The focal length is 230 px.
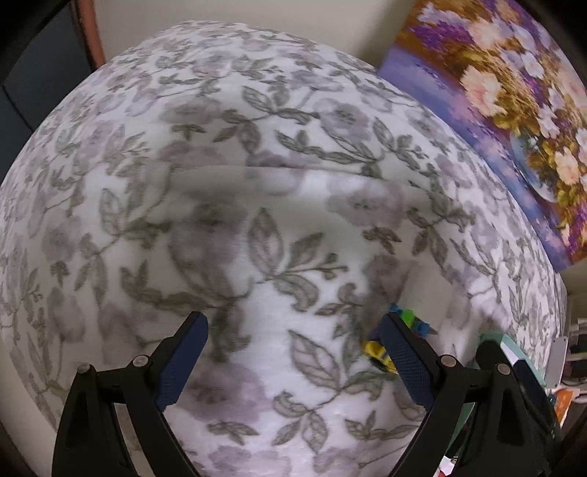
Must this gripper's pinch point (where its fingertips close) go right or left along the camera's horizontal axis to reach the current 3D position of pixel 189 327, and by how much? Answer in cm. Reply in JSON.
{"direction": "left", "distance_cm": 4.7}

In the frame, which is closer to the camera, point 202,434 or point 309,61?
point 202,434

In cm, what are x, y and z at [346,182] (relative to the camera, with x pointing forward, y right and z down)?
(17.3, 4.4, -5.7)

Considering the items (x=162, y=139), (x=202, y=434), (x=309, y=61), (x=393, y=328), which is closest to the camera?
(x=393, y=328)

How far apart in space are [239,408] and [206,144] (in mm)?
217

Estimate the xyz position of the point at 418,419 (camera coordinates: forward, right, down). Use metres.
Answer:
(0.140, 0.116, 0.154)

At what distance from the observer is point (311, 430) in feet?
0.427

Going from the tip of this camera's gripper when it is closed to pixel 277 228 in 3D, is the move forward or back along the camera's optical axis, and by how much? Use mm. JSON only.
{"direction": "forward", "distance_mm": 36}

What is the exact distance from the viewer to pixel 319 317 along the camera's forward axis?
6.08 inches

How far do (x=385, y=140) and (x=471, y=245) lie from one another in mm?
153

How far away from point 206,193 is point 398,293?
0.567ft

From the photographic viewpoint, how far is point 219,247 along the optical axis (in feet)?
0.511

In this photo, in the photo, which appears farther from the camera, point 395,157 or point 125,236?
point 395,157

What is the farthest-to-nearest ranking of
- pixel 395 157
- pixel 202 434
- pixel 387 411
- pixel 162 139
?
pixel 395 157, pixel 162 139, pixel 387 411, pixel 202 434

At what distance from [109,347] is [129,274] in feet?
0.209

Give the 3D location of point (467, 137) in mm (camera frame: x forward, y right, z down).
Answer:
(244, 281, -184)

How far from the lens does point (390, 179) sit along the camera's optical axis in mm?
195

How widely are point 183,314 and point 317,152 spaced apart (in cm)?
17.4

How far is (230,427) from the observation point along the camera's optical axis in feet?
0.403

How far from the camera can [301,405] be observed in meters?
0.135

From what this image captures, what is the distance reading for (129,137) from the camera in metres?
0.169

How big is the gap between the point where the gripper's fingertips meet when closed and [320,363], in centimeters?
5.1

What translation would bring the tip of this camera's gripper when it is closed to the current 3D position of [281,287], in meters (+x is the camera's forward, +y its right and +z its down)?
(0.025, -0.008, -0.010)

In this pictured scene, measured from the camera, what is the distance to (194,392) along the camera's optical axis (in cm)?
12.7

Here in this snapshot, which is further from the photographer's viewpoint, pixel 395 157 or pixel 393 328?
pixel 395 157

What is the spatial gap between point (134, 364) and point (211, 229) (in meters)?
0.113

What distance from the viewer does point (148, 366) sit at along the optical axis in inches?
2.47
